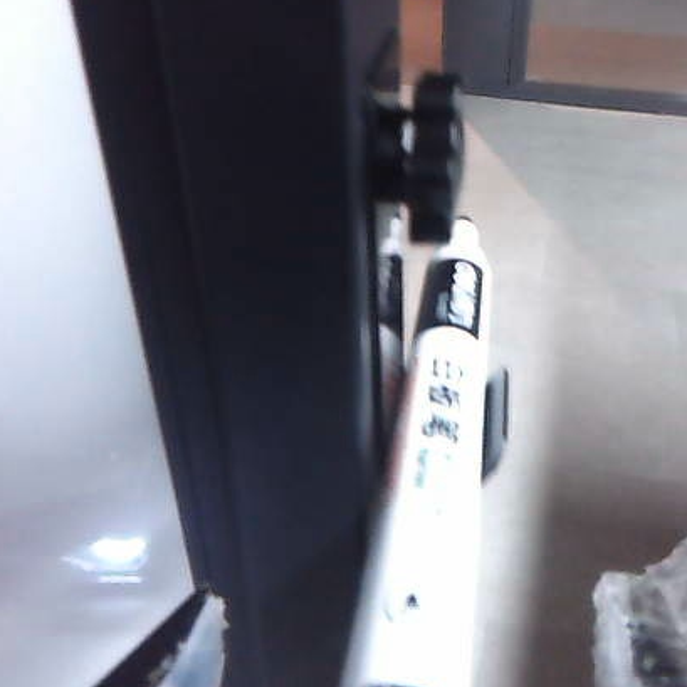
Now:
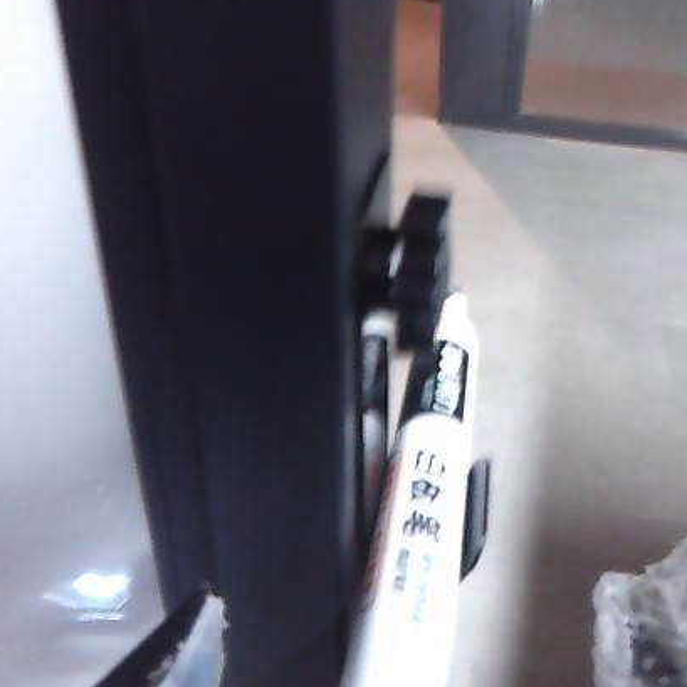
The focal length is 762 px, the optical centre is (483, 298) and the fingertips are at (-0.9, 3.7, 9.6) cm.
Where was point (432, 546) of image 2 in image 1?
[452, 447]
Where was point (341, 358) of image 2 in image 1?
[354, 248]
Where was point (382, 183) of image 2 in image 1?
[390, 59]
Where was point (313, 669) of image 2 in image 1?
[333, 574]
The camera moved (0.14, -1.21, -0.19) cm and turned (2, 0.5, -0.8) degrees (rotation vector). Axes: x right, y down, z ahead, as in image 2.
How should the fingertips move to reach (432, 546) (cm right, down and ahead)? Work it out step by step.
In image 1: (452, 447)
Lens distortion: small
Without the rotation = (452, 447) rotated by (-2, -0.5, 0.8) degrees = (443, 474)
Shift in y = 474 - 546 = -72 px
Pixels from centre = 474 - 298 = 176 px
Depth = (focal length * move down - pixels from centre * move ahead) / shift = (762 * (-1.21) - 176 * (-0.19)) / (-72) = (-922.02 - (-33.44)) / (-72) = -888.58 / (-72) = 12.3 cm
Right of the camera = (x - centre x) * depth / focal length = (432 - 483) * 12.3 / 762 = -0.8 cm
Down from the camera = (y - centre y) * depth / focal length = (546 - 298) * 12.3 / 762 = 4.0 cm
From the fingertips = (right, down, depth) - fingertips = (-0.8, 4.0, 12.3) - (-0.9, 3.7, 9.6) = (0.1, 0.3, 2.7) cm
Between the fingers? no
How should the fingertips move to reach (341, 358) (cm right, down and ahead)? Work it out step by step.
In image 1: (354, 248)
Lens distortion: small
Without the rotation = (354, 248) rotated by (-2, -0.5, 0.8) degrees = (348, 273)
Shift in y = 273 - 358 = -85 px
Pixels from centre = 273 - 298 = -25 px
Depth = (focal length * move down - pixels from centre * move ahead) / shift = (762 * (-1.21) - (-25) * (-0.19)) / (-85) = (-922.02 - 4.75) / (-85) = -926.77 / (-85) = 10.9 cm
Right of the camera = (x - centre x) * depth / focal length = (341 - 483) * 10.9 / 762 = -2.0 cm
Down from the camera = (y - centre y) * depth / focal length = (358 - 298) * 10.9 / 762 = 0.9 cm
From the fingertips = (right, down, depth) - fingertips = (-2.0, 0.9, 10.9) - (-0.9, 3.7, 9.6) = (-1.1, -2.8, 1.3) cm
Between the fingers? no
